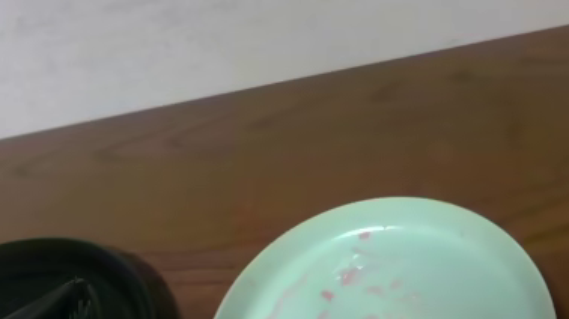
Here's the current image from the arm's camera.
From the fingertips, the distance to the plate at (386, 310) comes to 0.21 m.
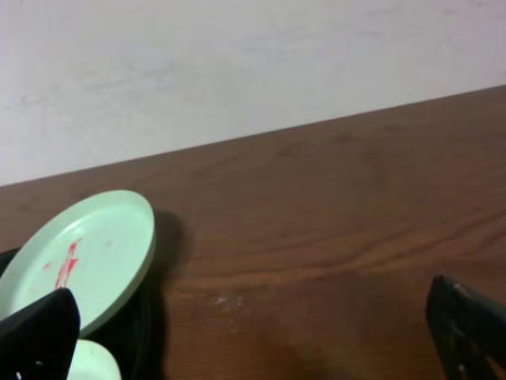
From the fingertips, the distance to the plate at (86, 254) comes to 0.34 m.
